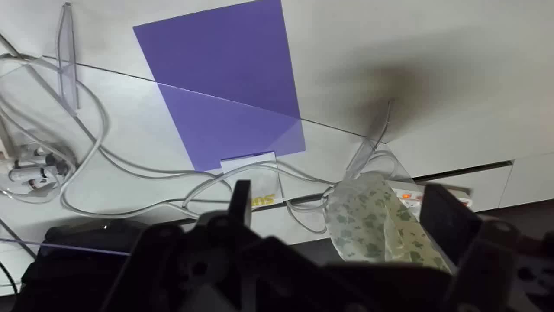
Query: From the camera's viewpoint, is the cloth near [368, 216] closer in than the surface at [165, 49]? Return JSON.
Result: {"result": true}
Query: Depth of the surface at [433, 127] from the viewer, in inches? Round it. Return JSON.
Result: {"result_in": 28}
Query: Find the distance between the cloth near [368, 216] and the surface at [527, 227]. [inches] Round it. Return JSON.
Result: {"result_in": 27}
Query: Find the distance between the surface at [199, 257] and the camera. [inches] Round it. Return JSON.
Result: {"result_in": 4}
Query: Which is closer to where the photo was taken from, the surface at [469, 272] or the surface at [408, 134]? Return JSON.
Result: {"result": "surface at [469, 272]"}
